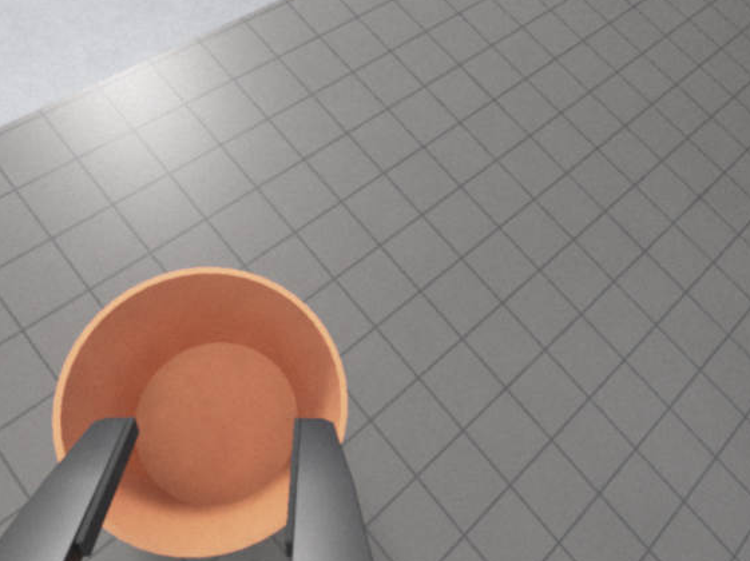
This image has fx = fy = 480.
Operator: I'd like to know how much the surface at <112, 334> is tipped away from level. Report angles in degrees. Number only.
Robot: 85
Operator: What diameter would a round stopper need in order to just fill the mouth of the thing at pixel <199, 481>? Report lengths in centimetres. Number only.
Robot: 7.7
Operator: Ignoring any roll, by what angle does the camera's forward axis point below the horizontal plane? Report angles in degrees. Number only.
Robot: 64
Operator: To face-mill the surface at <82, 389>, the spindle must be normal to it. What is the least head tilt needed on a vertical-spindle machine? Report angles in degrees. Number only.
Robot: 85
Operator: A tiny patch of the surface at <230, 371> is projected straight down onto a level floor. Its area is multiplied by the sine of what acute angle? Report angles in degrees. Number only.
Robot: 90
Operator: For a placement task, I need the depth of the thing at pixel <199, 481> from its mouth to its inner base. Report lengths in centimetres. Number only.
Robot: 6.1
